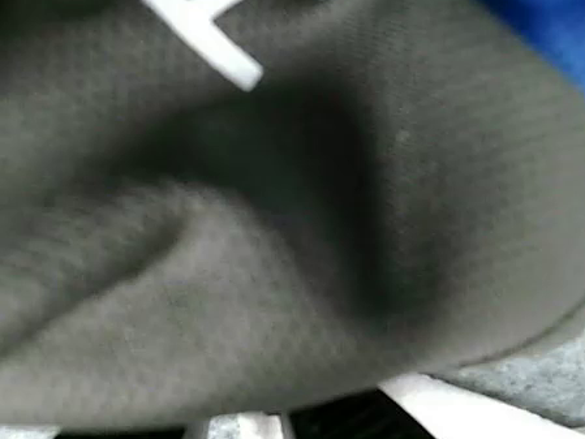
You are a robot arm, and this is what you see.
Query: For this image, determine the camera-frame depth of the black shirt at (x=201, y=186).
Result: 7.0 cm
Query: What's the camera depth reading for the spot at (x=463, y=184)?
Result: 7.3 cm
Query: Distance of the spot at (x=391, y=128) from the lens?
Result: 7.2 cm
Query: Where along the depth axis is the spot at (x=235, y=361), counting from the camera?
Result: 7.0 cm
